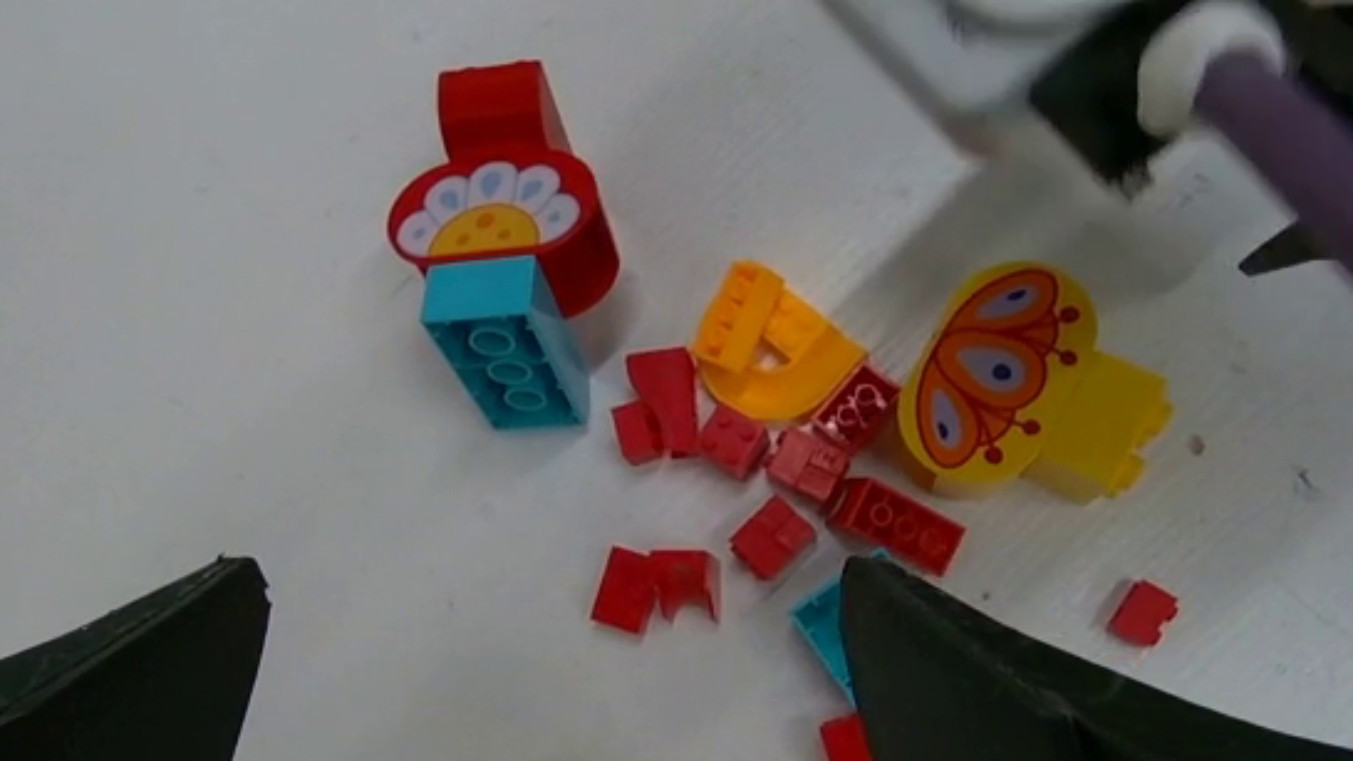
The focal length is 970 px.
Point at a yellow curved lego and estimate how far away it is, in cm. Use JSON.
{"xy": [1012, 348], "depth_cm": 25.3}
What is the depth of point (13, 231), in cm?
39.4
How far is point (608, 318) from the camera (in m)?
0.318
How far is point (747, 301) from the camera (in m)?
0.290
